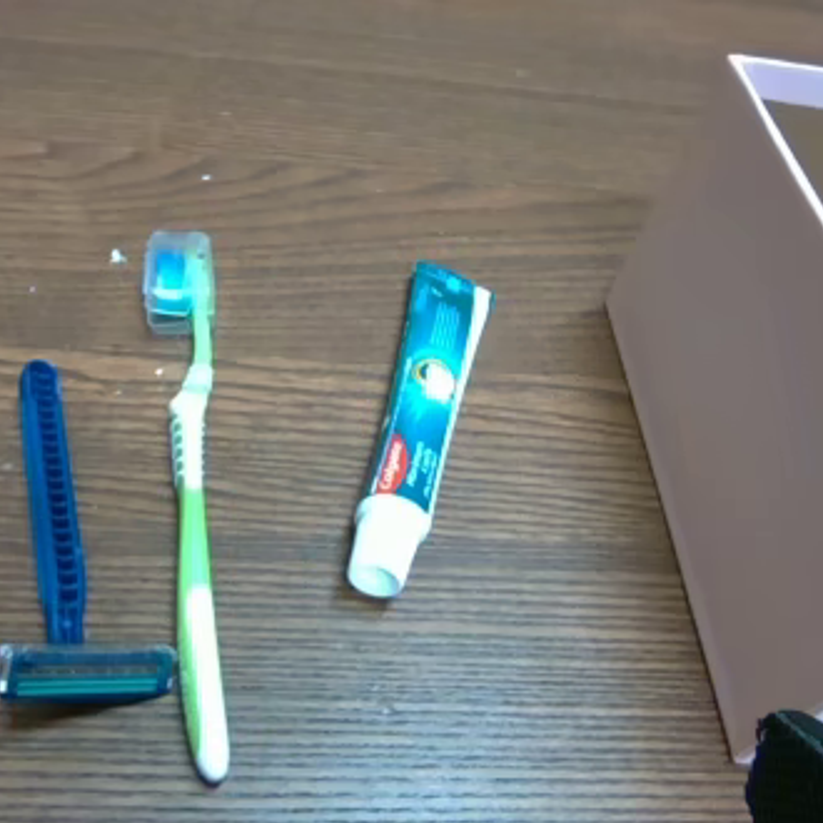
hand lined up w/ the green toothbrush located at (x=183, y=303) to within 38 mm?
=> Nope
Depth to the teal toothpaste tube located at (x=447, y=310), please.
=> 292 mm
How far must the arm move sideways so the gripper is aligned with the teal toothpaste tube located at (x=447, y=310)?
=> 31 mm to the right
